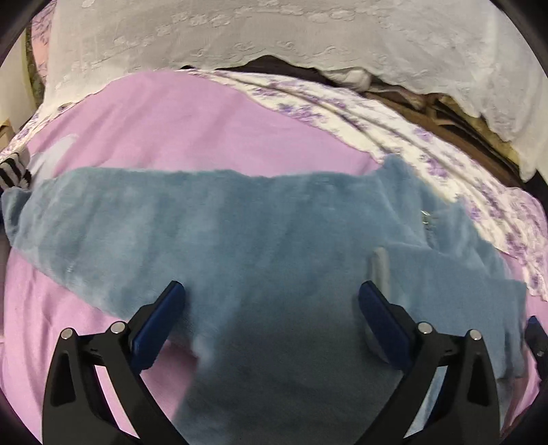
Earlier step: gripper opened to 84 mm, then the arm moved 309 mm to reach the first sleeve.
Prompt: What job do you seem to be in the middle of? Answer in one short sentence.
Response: I seem to be folding a garment laid out on a bed.

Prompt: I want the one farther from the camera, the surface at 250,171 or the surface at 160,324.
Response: surface at 250,171

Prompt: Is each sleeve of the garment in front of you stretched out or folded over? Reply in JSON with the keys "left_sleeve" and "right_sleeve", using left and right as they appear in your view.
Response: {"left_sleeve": "stretched out", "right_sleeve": "folded over"}

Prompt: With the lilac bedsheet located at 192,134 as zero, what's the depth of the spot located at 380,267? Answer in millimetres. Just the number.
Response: -94

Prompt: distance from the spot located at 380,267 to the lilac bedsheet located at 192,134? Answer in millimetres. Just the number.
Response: 242

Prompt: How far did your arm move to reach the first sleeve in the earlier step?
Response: It moved 309 mm.

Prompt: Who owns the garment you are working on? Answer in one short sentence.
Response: I can't tell who owns it from this photo.

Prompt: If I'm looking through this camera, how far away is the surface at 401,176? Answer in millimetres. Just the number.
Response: 175

